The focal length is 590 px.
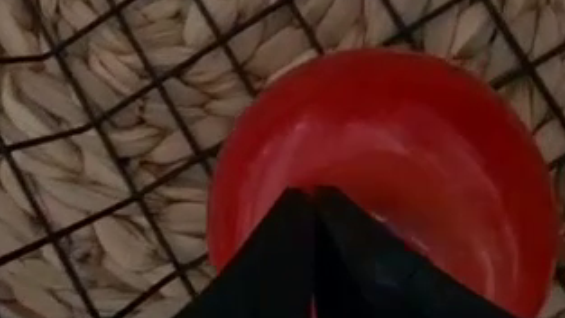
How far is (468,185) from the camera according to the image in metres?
0.112

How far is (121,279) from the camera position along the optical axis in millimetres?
200

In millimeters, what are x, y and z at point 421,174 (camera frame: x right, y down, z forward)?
(26, 3, 111)

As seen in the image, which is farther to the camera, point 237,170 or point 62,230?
point 62,230

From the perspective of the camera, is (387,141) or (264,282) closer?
(264,282)

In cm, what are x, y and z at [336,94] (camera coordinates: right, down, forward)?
(1.1, -1.3, 11.5)

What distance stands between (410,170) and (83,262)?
133mm

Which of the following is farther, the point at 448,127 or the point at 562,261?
the point at 562,261

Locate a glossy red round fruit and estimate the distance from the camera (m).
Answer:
(387, 196), 0.111 m

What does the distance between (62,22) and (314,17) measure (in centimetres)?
8.8

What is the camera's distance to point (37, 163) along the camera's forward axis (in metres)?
0.201

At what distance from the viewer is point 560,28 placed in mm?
178

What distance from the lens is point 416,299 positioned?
6.7cm

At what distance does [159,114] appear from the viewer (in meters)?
0.195

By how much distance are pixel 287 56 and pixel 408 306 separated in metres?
0.132

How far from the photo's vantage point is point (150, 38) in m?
0.194

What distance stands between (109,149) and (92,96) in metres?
0.019

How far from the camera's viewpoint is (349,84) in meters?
0.116
